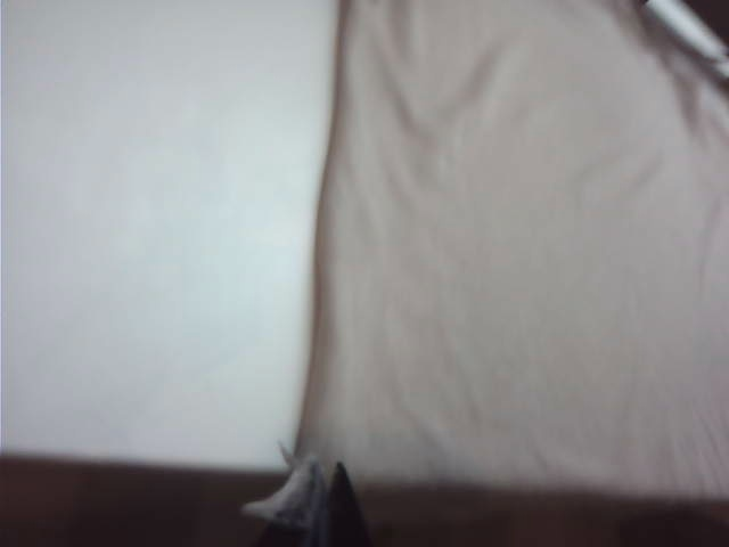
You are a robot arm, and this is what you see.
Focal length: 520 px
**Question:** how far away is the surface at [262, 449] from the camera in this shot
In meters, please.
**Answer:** 0.174 meters.

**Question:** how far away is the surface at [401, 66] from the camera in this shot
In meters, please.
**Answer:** 0.307 meters.

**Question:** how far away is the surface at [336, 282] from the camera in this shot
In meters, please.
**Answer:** 0.218 meters.

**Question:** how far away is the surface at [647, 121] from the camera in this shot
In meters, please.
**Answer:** 0.524 meters.

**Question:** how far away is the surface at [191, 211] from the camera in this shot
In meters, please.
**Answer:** 0.191 meters.

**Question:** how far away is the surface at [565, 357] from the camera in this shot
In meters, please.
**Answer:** 0.294 meters.

